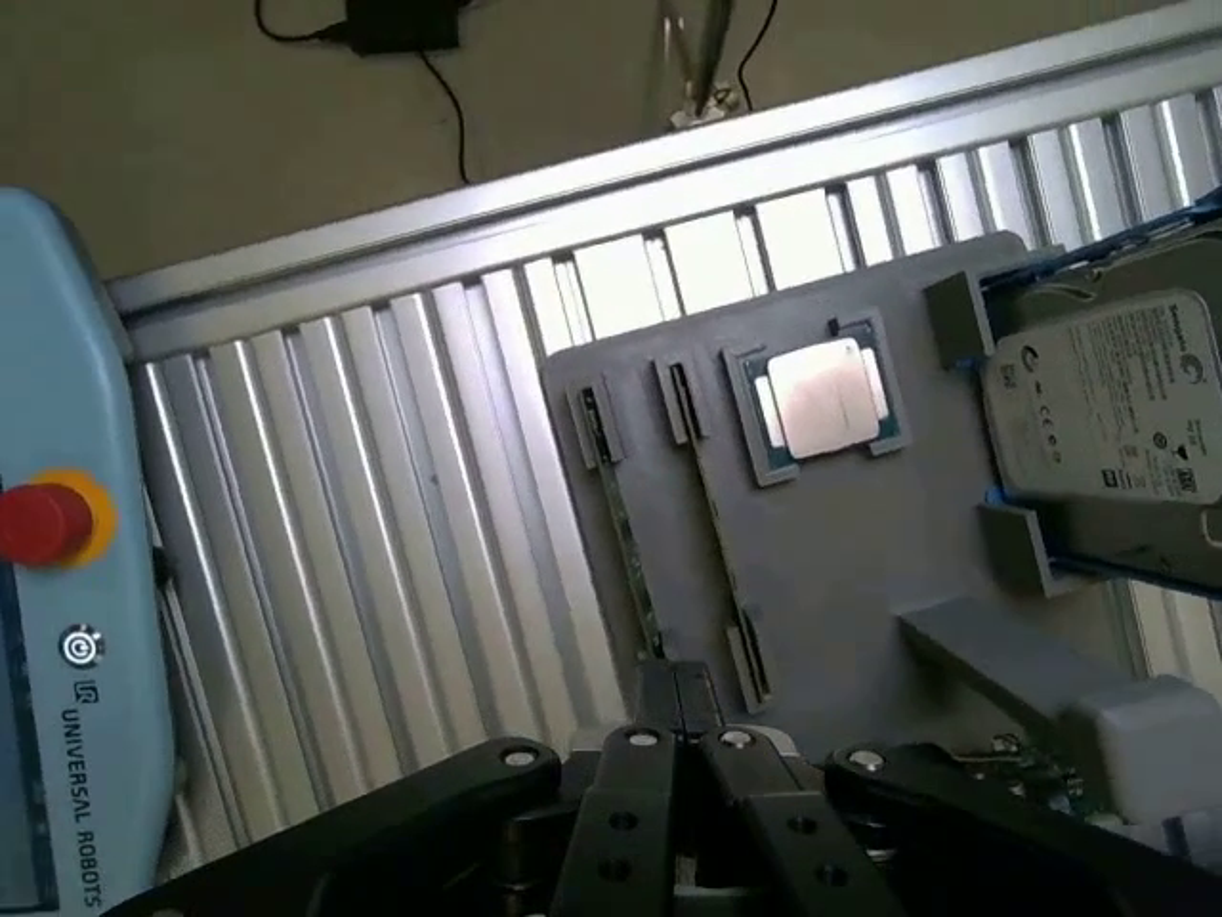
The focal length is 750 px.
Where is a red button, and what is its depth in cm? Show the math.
Pixel: (44, 516)
Endpoints: (46, 484), (46, 564)
Size in the image = 564 - 484 = 80 px
Actual size ≈ 2.8 cm
Depth = focal length · actual size / size in the image = 750 · 2.8 / 80 = 26.2 cm
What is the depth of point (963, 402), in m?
0.31
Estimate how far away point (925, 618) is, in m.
0.30
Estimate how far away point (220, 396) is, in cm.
32.2
